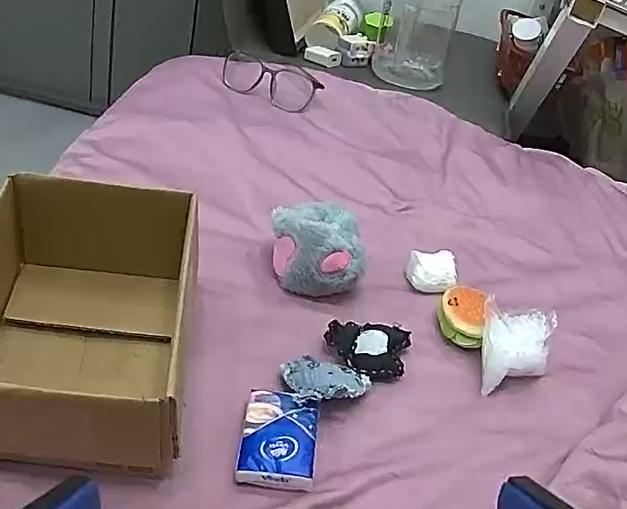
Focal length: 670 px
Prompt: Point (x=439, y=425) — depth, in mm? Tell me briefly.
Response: Relative to the camera, point (x=439, y=425) sits at a depth of 488 millimeters.

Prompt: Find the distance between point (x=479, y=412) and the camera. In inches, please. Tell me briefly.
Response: In camera coordinates, point (x=479, y=412) has a depth of 19.8 inches.

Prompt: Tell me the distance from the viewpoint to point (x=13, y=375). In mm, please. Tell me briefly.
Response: The camera sees point (x=13, y=375) at a depth of 459 millimeters.

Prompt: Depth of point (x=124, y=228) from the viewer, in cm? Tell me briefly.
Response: The z-distance from the camera to point (x=124, y=228) is 52.1 centimeters.

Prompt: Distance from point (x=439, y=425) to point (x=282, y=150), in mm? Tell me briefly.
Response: The distance from point (x=282, y=150) to point (x=439, y=425) is 372 millimeters.

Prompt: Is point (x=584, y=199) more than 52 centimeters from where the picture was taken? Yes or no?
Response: yes

